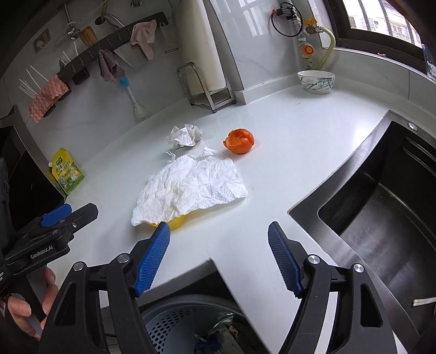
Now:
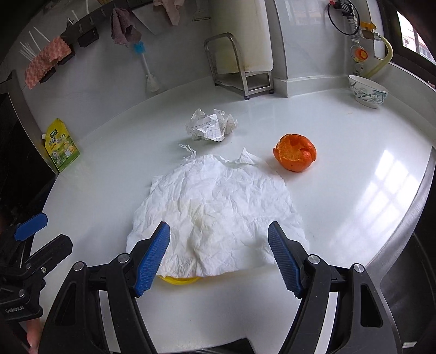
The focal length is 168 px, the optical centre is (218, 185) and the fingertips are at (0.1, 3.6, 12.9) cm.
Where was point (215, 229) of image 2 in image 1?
[185, 191]
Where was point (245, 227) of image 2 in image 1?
[204, 188]
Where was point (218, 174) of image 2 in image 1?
[190, 165]
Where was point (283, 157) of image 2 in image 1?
[229, 145]
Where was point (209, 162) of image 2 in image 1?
[184, 159]
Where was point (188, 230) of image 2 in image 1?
[171, 196]
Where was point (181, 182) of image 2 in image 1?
[166, 173]
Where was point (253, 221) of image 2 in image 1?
[209, 185]
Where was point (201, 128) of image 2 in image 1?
[177, 139]
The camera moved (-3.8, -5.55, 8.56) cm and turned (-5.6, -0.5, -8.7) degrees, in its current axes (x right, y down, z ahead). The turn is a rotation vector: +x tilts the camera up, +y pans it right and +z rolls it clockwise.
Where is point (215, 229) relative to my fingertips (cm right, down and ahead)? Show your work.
Match in image 1: (185, 191)
Lens distortion: small
Without the rotation = (185, 191) rotated by (5.6, 0.5, 8.7) degrees = (187, 170)
Shift in y = 170 − 229 = -59 px
Pixels from centre = 170 − 185 = -15 px
Depth = (focal length × move down − pixels from centre × move ahead) / shift = (168 × (-5.55) − (-15) × 8.56) / (-59) = (-932.4 − (-128.4)) / (-59) = -804 / (-59) = 13.6 cm
Right of the camera = (x − centre x) × depth / focal length = (215 − 218) × 13.6 / 168 = -0.2 cm
Down from the camera = (y − centre y) × depth / focal length = (229 − 185) × 13.6 / 168 = 3.6 cm
From the fingertips = (right, down, depth) − fingertips = (-0.2, 3.6, 13.6) − (0.1, 3.6, 12.9) = (-0.3, 0.0, 0.7) cm
Would the fingertips close on that exact spot? maybe
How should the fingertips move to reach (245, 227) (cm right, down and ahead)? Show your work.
Match in image 1: (204, 188)
Lens distortion: small
Without the rotation = (204, 188) rotated by (5.6, 0.5, 8.7) degrees = (206, 170)
Shift in y = 170 − 227 = -57 px
Pixels from centre = 170 − 185 = -15 px
Depth = (focal length × move down − pixels from centre × move ahead) / shift = (168 × (-5.55) − (-15) × 8.56) / (-57) = (-932.4 − (-128.4)) / (-57) = -804 / (-57) = 14.1 cm
Right of the camera = (x − centre x) × depth / focal length = (245 − 218) × 14.1 / 168 = 2.3 cm
Down from the camera = (y − centre y) × depth / focal length = (227 − 185) × 14.1 / 168 = 3.5 cm
From the fingertips = (right, down, depth) − fingertips = (2.3, 3.5, 14.1) − (0.1, 3.6, 12.9) = (2.2, -0.1, 1.2) cm
Would the fingertips close on that exact spot? maybe
